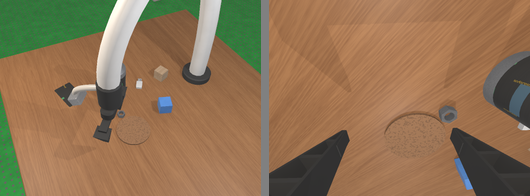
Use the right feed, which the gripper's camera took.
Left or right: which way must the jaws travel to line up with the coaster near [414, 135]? Right, judging by the image.
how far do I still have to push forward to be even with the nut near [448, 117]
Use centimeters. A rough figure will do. Roughly 4 centimeters ahead of the tips.
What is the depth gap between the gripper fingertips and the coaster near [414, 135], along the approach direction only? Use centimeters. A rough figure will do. Something like 4 centimeters.
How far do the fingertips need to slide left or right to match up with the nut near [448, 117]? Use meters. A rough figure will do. It comes to 0.07 meters right.
